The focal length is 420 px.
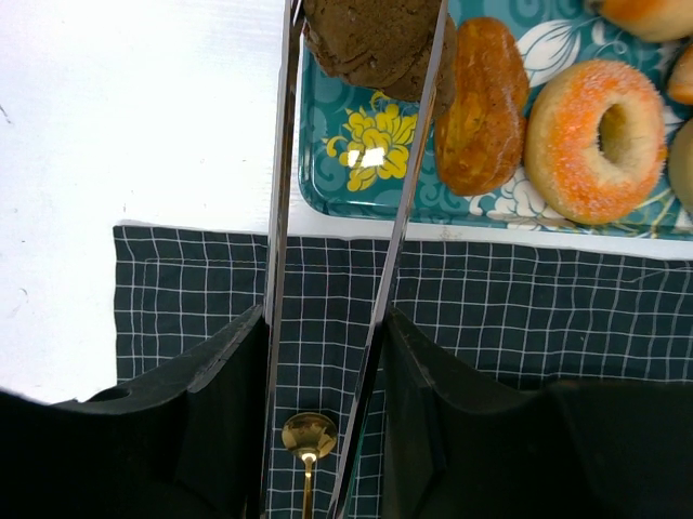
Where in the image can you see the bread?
(368, 38)

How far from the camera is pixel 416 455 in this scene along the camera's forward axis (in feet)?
0.275

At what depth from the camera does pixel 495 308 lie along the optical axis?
0.300m

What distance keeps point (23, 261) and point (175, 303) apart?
0.338 feet

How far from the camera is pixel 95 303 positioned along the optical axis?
285 mm

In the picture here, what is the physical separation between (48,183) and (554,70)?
1.088 feet

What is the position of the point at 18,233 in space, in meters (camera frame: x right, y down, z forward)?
(-0.211, -0.022, 0.273)

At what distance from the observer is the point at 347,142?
10.63 inches

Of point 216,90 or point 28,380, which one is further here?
point 28,380

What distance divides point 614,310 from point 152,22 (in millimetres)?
366

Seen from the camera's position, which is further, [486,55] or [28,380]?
[28,380]

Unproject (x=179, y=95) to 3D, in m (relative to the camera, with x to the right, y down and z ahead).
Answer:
(-0.102, -0.107, 0.262)

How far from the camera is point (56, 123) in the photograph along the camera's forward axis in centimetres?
26.1

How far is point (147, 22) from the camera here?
253mm

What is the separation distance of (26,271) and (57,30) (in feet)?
0.502

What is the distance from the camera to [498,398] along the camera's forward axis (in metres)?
0.067

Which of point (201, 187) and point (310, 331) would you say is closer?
point (201, 187)

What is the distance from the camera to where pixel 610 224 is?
11.37 inches
